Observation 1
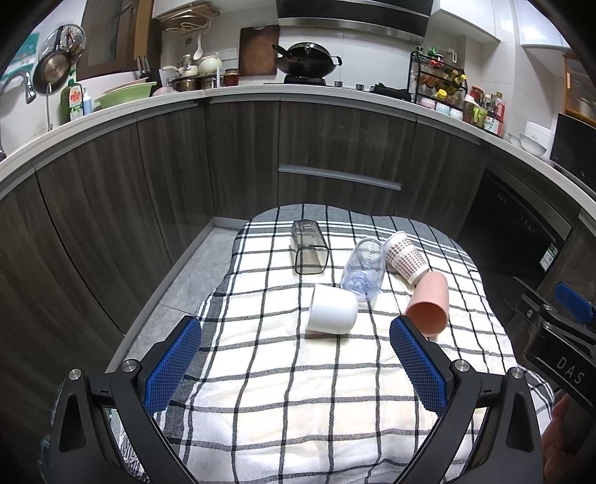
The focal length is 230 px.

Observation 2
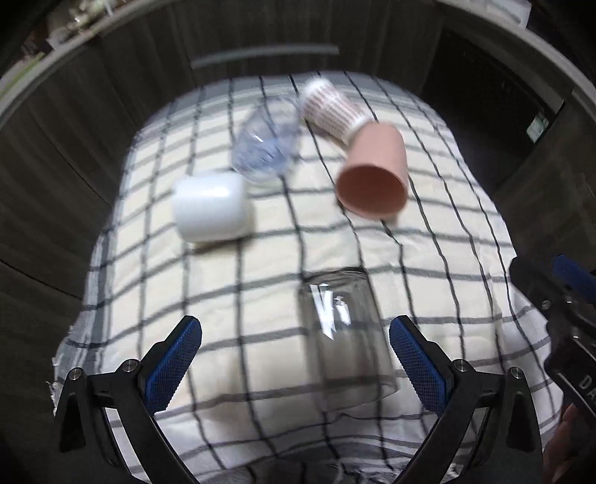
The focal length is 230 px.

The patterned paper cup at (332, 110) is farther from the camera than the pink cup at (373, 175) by 0.04 m.
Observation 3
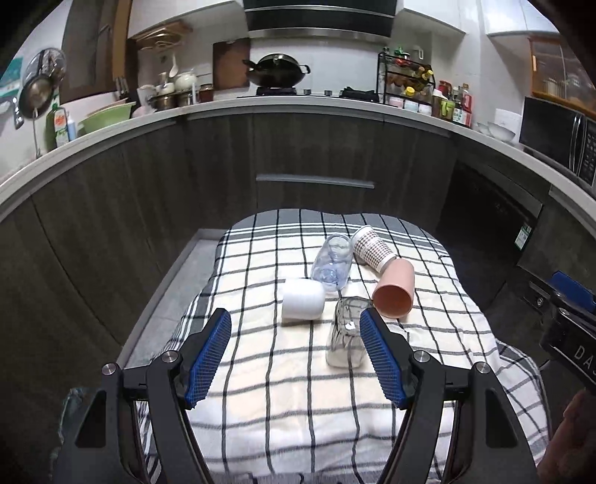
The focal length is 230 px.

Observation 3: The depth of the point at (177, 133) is 0.91 m.
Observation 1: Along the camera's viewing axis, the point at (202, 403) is 0.22 m out.
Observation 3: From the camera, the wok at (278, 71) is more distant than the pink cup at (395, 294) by 0.51 m.
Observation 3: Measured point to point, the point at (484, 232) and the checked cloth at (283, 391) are 0.91 m apart.
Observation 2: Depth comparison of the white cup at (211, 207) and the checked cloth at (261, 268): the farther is the checked cloth.
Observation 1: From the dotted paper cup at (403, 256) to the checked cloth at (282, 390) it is 0.31 m.
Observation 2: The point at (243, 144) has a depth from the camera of 0.21 m.
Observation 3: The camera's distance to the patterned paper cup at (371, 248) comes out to 0.46 m.
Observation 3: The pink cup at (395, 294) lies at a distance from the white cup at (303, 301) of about 0.17 m.
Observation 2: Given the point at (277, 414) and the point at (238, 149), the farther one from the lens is the point at (238, 149).
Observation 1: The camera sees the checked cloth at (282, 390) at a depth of 0.25 m.
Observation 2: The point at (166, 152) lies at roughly 0.29 m from the camera.
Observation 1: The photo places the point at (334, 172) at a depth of 1.01 m.
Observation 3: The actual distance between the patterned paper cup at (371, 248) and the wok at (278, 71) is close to 1.03 m.
